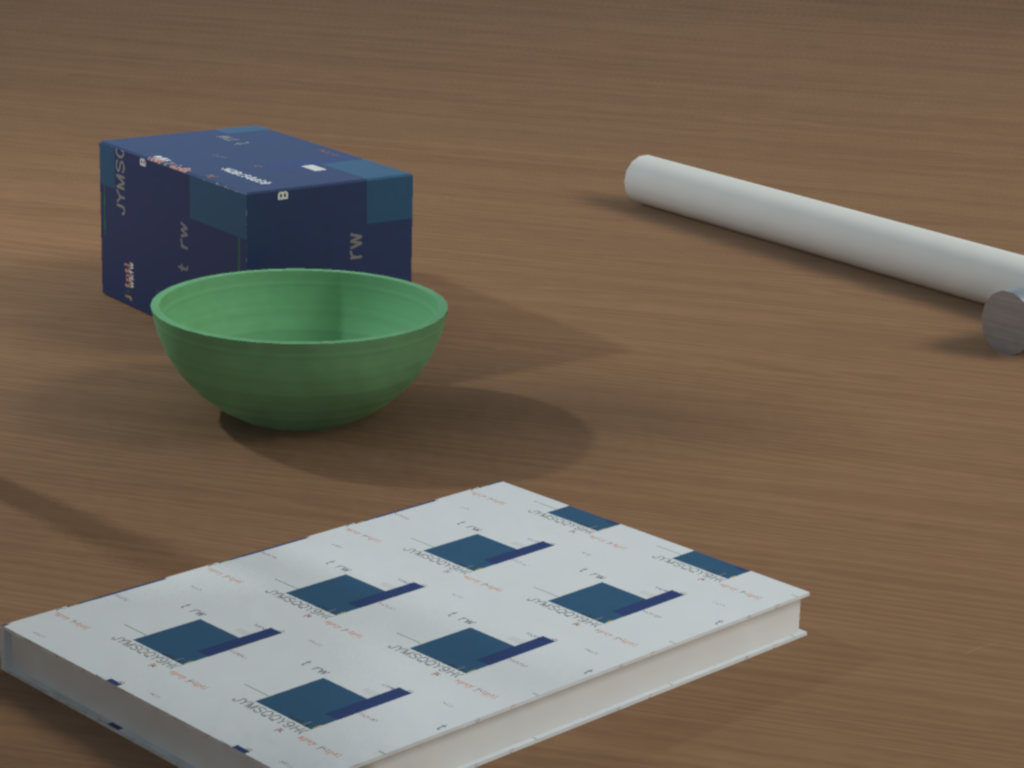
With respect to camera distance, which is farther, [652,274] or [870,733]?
[652,274]

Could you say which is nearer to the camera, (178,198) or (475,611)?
(475,611)

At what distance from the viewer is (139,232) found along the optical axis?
3.233 ft

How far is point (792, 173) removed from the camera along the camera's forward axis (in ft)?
4.323

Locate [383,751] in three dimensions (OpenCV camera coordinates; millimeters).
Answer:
(-31, 88, 565)

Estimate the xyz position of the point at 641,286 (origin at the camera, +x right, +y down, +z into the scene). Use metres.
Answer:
(0.058, -0.044, 1.062)

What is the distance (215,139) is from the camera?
1.012 metres

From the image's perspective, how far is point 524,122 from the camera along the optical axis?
144.6 centimetres

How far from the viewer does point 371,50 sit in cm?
170.5

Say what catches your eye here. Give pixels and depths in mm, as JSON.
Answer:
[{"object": "box", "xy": [244, 210], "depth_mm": 913}]

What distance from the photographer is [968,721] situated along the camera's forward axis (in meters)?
0.623

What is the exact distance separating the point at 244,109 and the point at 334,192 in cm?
54.4

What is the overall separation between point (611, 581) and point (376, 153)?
69.6 centimetres

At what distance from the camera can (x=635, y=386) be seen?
0.911 m

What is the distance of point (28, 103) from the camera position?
1.460 m

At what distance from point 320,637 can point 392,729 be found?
6.0cm

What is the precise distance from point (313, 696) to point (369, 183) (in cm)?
38.2

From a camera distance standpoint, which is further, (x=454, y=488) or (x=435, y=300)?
(x=435, y=300)
